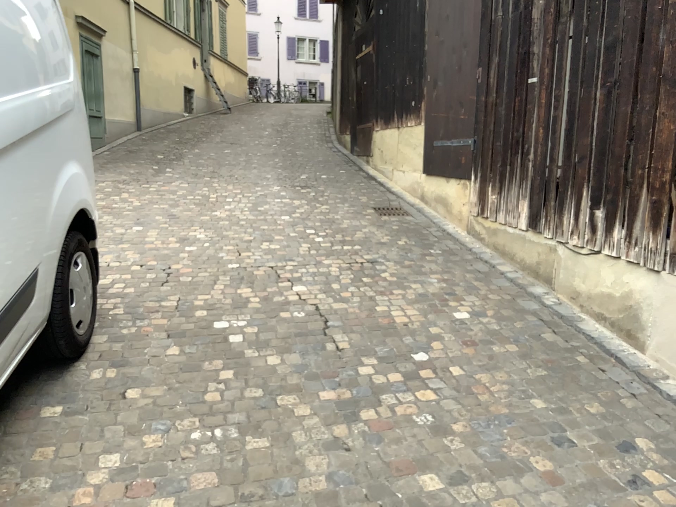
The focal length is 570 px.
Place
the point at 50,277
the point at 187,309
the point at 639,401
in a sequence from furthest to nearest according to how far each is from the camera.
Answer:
1. the point at 187,309
2. the point at 639,401
3. the point at 50,277

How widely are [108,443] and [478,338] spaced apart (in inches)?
84.0

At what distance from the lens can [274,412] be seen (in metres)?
2.62

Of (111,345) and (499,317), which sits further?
(499,317)

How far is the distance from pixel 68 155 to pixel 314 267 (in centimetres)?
229

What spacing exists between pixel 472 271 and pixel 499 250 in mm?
490

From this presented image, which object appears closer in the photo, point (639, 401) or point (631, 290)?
point (639, 401)

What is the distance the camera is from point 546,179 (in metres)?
4.14

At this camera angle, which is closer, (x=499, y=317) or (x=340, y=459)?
(x=340, y=459)

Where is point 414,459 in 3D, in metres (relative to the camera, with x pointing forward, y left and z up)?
(2.30, -0.33, -0.84)

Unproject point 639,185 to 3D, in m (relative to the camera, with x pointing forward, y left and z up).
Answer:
(3.16, -1.72, 0.39)

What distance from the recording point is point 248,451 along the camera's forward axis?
232 cm

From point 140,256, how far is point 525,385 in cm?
322

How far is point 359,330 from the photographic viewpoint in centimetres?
351

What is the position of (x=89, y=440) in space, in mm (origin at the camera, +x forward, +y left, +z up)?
(2342, 1005, -776)

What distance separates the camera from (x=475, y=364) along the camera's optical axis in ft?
10.2

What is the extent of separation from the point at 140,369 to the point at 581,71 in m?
3.27

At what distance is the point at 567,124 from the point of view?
12.6 feet

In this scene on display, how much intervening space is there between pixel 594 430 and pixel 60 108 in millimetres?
2852

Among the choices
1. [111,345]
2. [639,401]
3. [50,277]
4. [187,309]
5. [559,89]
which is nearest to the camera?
[50,277]

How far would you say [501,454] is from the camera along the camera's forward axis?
2.34 m

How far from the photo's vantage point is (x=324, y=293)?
4090mm

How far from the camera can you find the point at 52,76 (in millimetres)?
2705
